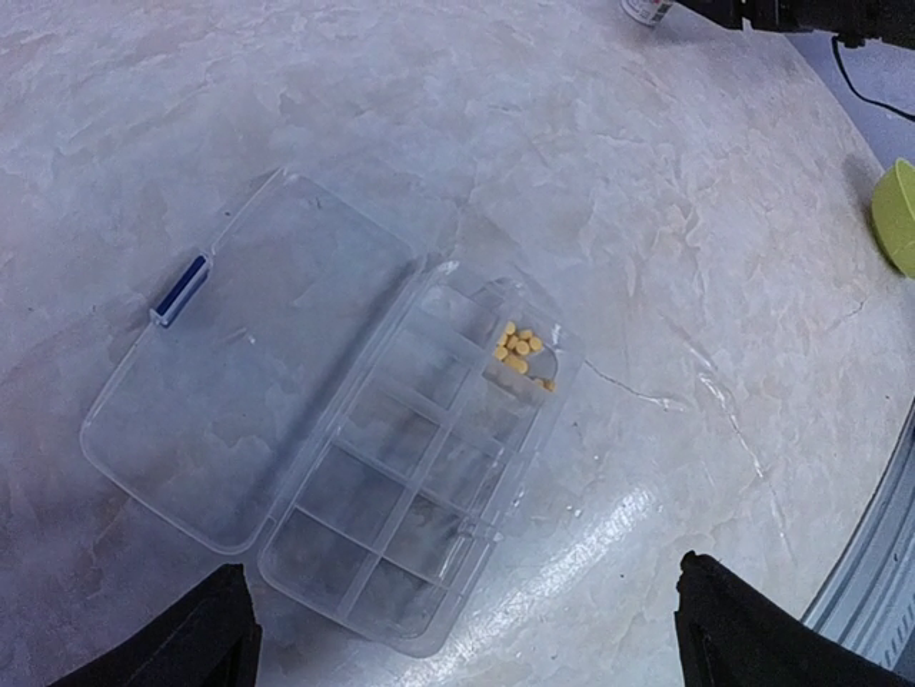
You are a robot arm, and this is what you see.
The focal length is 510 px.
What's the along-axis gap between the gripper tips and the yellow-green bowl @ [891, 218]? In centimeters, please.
24.8
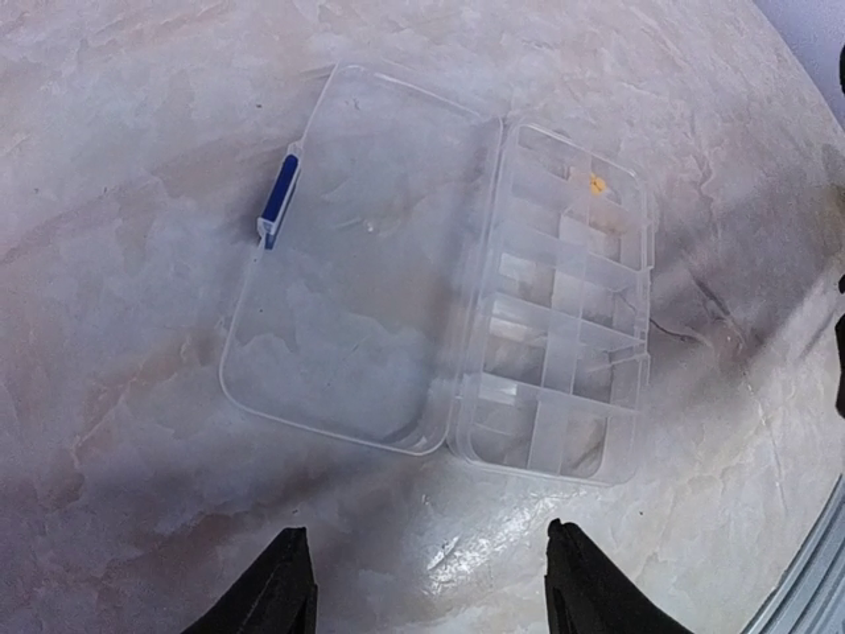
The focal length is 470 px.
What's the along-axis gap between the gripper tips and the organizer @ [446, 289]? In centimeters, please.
8.2
